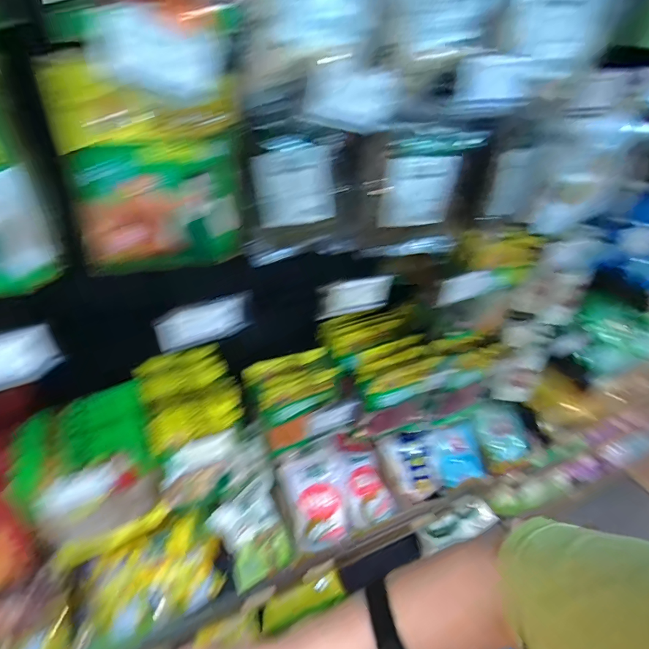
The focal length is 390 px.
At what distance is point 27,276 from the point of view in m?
0.375

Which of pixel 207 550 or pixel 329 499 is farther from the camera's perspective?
pixel 329 499

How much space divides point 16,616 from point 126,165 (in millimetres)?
662

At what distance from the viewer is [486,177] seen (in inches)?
22.53

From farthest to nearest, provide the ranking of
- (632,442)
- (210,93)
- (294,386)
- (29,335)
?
(632,442)
(294,386)
(29,335)
(210,93)

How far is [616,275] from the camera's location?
975mm

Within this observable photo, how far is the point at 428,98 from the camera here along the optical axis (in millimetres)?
444

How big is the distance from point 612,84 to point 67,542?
3.361ft

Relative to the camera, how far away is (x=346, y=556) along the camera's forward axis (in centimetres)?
98.7

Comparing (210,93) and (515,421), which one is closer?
(210,93)

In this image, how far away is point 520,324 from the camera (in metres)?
0.972

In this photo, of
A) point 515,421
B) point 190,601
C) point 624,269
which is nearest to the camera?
point 190,601

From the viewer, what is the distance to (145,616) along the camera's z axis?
78.7cm

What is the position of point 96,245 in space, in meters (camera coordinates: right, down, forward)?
(-0.243, -0.084, 0.417)

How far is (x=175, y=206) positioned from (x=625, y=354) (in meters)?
1.277

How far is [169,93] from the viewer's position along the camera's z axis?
0.926 feet

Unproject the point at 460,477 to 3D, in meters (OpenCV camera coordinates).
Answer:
(0.384, 0.433, 1.105)

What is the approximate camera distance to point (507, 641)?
0.337 metres

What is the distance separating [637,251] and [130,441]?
3.657ft

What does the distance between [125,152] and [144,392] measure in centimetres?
41.3

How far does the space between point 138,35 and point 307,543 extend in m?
1.015

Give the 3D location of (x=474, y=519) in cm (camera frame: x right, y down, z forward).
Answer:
(55.8, 72.5, 145.5)

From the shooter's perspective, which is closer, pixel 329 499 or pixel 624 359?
pixel 329 499
